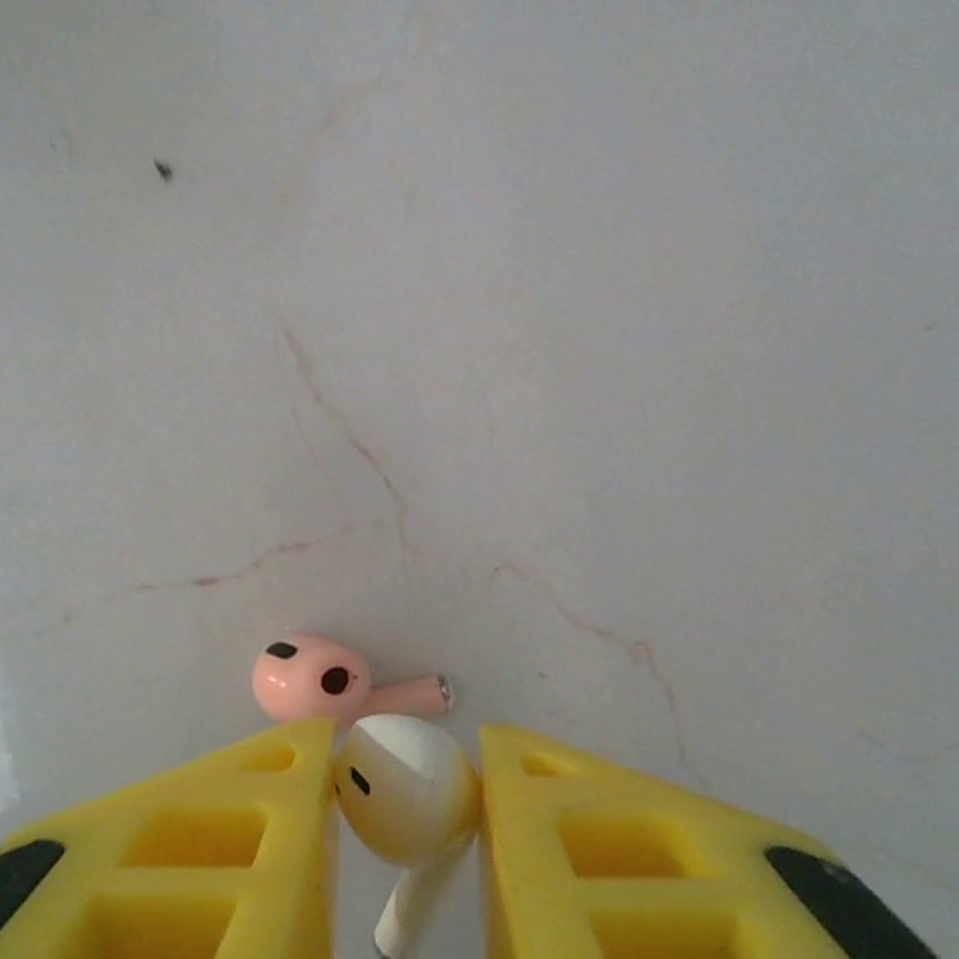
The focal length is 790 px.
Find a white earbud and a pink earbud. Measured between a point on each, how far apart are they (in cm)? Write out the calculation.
White earbud: at (406, 780), depth ≈ 8.2 cm
Pink earbud: at (308, 678), depth ≈ 11.7 cm
Difference in the image plane ≈ 1.4 cm
Depth difference = 11.7 − 8.2 = 3.5 cm
Distance = √(difference in the image plane² + depth difference²) = √(1.4² + 3.5²) = 3.8 cm
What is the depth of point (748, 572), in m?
0.140
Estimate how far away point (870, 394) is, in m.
0.141
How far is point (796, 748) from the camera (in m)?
0.140
